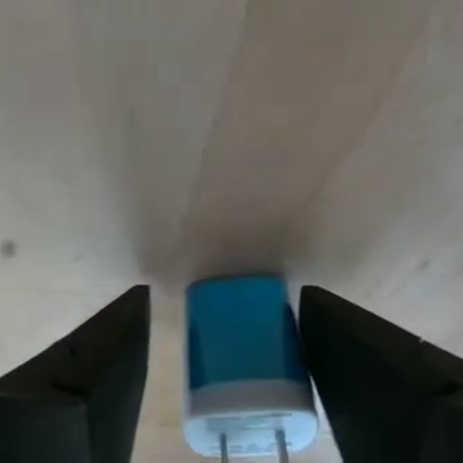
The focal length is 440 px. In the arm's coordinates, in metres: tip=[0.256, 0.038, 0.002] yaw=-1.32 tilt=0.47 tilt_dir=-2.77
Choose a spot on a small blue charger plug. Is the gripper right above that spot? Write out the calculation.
Small blue charger plug: at (241, 348)
Where the gripper would land: (224, 301)
Offset right in the image ~ 0.001 m
Offset up in the image ~ 0.008 m (measured in the arm's xy plane; from this camera angle, the point appears below the landing spot)
Image right, in the arm's axes = (cos(yaw), sin(yaw)) = (cos(-1.32), sin(-1.32)) = (0.248, -0.969)
Image up, in the arm's axes = (-sin(yaw), cos(yaw)) = (0.969, 0.248)
Move = offset right * image right + offset up * image up = 0.001 * (0.248, -0.969) + 0.008 * (0.969, 0.248) = (0.008, 0.001) m
New position = tip + move = (0.256, 0.038) + (0.008, 0.001) = (0.264, 0.039) m
Length of the move = sqrt(0.008**2 + 0.001**2) = 0.008 m
Lined up (within 0.02 m)? 0.008 < 0.02, so yes
